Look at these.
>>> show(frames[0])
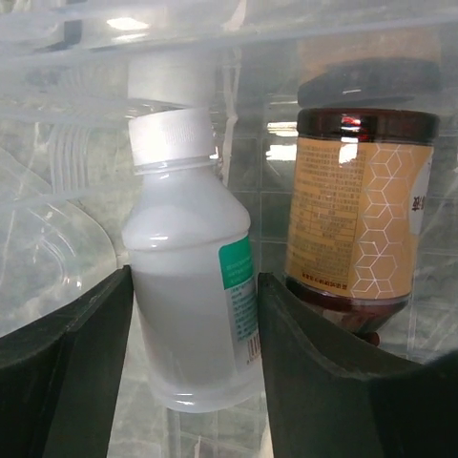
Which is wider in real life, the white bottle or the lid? white bottle
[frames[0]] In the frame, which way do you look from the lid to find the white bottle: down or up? down
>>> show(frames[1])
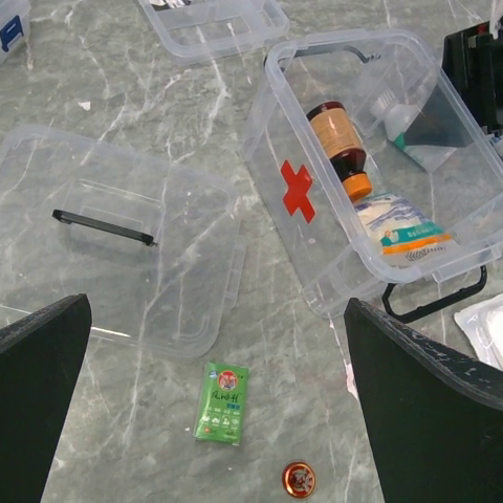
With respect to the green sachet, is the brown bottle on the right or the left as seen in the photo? right
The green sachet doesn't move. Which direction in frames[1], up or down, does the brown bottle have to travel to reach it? down
